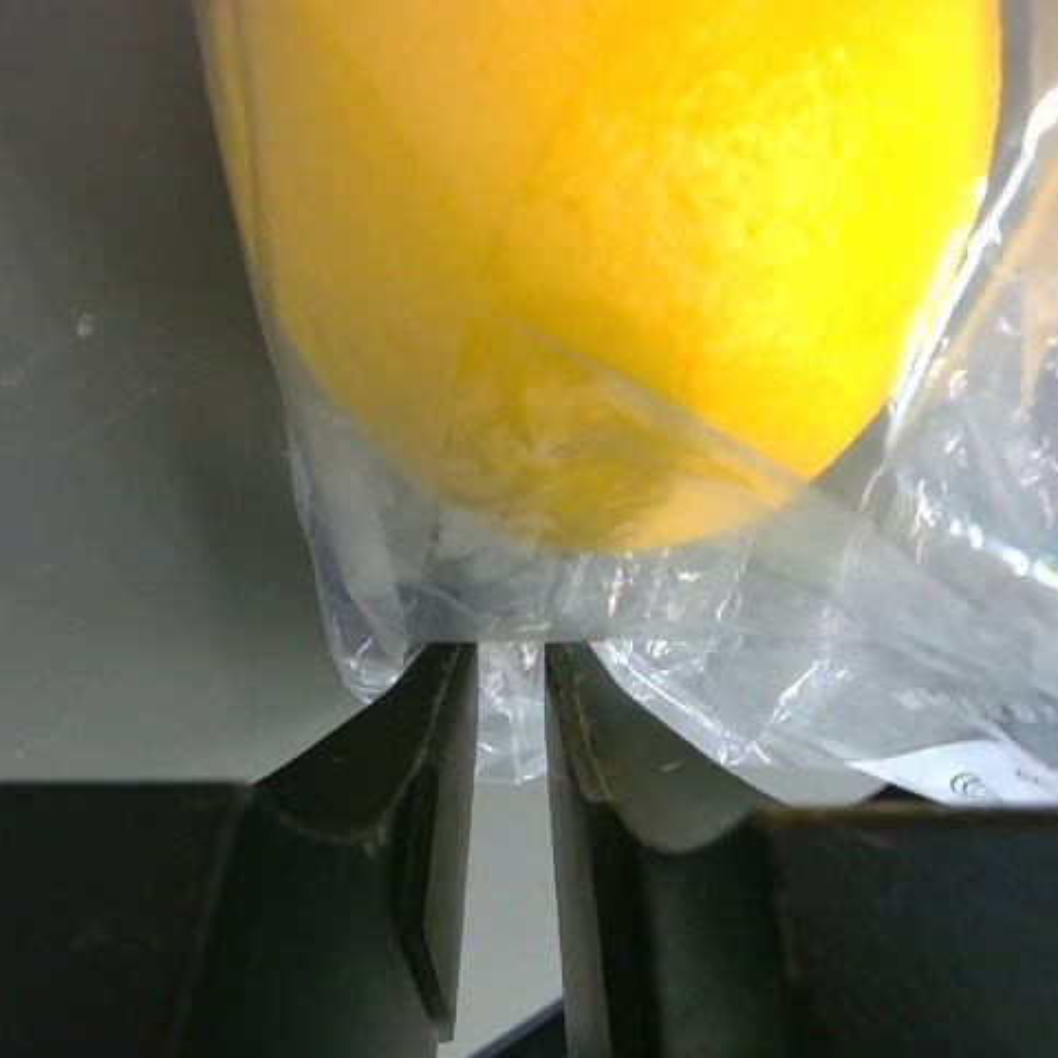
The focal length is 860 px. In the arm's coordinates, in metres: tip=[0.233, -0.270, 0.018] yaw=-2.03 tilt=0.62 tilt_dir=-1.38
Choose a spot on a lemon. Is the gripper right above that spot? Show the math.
Lemon: at (607, 258)
Going straight down, the gripper lands at: (508, 641)
Gap right in the image ≈ -0.009 m, ignoring height (the point only appears right of the landing spot because of the viewpoint)
Gap up in the image ≈ 0.072 m
Image right, in the arm's axes = (cos(yaw), sin(yaw)) = (cos(-2.03), sin(-2.03)) = (-0.443, -0.896)
Image up, in the arm's axes = (-sin(yaw), cos(yaw)) = (0.896, -0.443)
Move = gap right × image right + gap up × image up = -0.009 × (-0.443, -0.896) + 0.072 × (0.896, -0.443) = (0.068, -0.024) m
Target = tip + move = (0.233, -0.270) + (0.068, -0.024) = (0.301, -0.294) m
Distance to move = √(0.068² + (-0.024)²) = 0.072 m
Lined up (within 0.02 m)? 0.072 ≥ 0.02, so no
